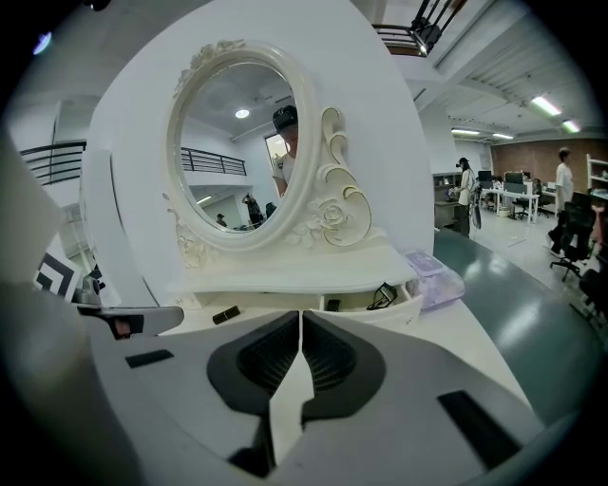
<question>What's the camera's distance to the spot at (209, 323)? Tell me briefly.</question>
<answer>Close to 31.8 centimeters.</answer>
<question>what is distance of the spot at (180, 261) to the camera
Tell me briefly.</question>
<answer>Roughly 48.6 centimeters.</answer>
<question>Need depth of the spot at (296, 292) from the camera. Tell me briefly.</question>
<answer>It's about 25.2 centimeters away.</answer>
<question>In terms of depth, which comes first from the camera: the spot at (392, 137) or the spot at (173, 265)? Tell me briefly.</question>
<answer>The spot at (392, 137) is the nearer one.</answer>
